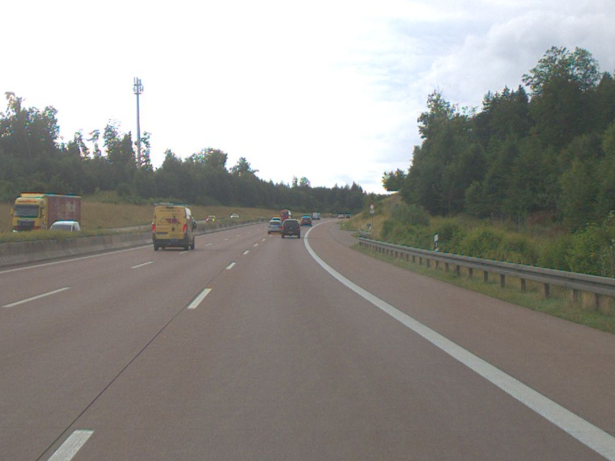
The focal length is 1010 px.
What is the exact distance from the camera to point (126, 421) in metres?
7.89

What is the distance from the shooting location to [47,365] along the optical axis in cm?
1101

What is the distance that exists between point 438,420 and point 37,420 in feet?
10.5

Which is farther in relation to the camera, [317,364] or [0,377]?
[317,364]

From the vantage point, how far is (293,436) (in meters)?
7.48

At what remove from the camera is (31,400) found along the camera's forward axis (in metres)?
8.78

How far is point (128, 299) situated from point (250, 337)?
24.9 feet

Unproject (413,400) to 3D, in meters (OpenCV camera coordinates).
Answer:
(0.94, 1.45, 9.02)

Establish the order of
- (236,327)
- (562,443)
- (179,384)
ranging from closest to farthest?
(562,443), (179,384), (236,327)

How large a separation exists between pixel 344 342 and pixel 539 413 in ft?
17.4

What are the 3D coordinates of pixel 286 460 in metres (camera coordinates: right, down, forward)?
(-0.14, 1.44, 6.63)

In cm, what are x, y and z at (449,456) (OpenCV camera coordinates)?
(96, 147, 688)

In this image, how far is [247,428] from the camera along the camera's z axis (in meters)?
7.71

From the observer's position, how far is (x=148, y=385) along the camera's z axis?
31.7ft

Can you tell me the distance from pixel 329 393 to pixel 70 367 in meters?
3.11

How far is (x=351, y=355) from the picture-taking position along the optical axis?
40.0ft

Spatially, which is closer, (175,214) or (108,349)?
(108,349)

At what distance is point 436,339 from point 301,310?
198 inches

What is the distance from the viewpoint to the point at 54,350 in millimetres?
12473

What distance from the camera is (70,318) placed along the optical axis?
16563 mm

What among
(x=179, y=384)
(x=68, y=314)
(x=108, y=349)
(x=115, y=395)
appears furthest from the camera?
(x=68, y=314)

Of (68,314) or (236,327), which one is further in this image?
(68,314)

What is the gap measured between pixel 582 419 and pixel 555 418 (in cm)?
22
